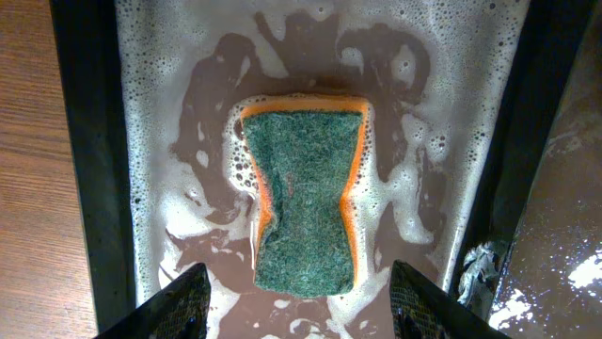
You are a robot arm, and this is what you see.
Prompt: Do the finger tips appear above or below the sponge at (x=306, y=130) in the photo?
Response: Below.

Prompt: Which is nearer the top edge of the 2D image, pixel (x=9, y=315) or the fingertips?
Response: The fingertips.

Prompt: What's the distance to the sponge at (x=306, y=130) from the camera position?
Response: 126 mm.

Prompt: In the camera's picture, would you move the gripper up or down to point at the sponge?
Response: Up.

